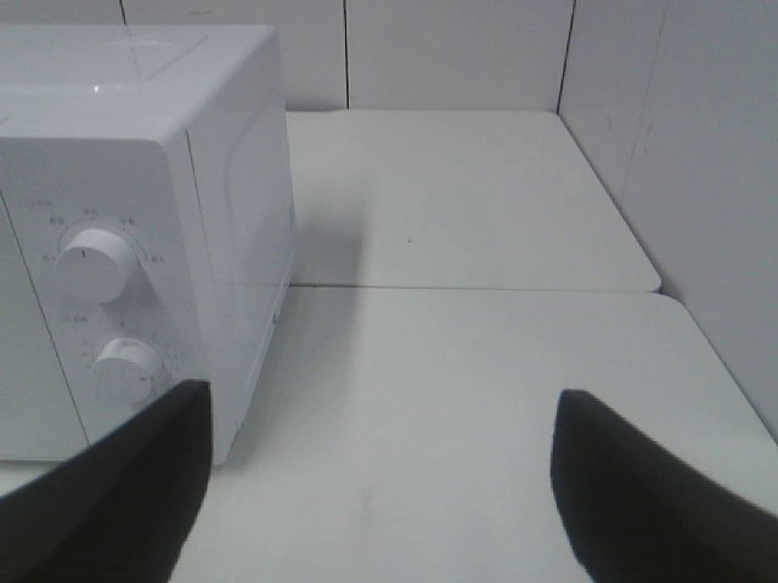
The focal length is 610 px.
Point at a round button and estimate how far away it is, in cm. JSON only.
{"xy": [95, 264], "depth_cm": 32.0}
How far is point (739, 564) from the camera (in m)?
0.068
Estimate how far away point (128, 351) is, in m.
0.357
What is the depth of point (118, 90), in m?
0.362
